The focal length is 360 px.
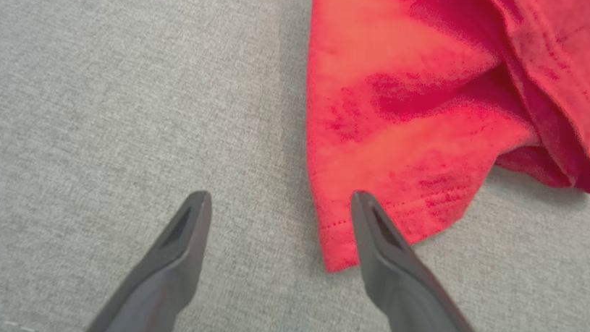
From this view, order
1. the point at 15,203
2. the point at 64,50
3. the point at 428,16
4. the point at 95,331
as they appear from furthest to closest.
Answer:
1. the point at 428,16
2. the point at 64,50
3. the point at 15,203
4. the point at 95,331

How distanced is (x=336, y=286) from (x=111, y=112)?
122 millimetres

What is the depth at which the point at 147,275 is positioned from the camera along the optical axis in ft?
0.238

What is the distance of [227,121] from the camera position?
6.54 inches

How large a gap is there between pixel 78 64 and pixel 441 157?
175mm

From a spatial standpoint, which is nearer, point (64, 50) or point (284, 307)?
point (284, 307)

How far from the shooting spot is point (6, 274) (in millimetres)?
113

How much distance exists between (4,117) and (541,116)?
0.243 m

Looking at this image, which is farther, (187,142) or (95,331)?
(187,142)

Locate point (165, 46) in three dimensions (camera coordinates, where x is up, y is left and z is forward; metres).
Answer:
(0.062, 0.067, 0.181)

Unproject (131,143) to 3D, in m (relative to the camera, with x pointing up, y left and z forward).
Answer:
(0.010, 0.069, 0.146)

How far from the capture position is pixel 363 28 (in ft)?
0.601

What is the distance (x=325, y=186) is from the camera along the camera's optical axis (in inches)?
5.81

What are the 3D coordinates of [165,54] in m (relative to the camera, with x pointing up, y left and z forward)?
(0.057, 0.066, 0.178)

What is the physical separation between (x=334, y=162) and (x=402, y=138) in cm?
3.8

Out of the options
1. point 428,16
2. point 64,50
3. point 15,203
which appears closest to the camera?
point 15,203

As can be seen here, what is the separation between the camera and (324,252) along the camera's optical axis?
13.7 centimetres

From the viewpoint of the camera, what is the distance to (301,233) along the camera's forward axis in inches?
5.80

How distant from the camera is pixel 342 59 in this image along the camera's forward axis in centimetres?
17.5

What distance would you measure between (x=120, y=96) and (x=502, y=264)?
19.1cm

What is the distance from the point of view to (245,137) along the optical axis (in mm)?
164

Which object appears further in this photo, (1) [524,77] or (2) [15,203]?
(1) [524,77]

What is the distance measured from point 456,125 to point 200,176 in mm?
126
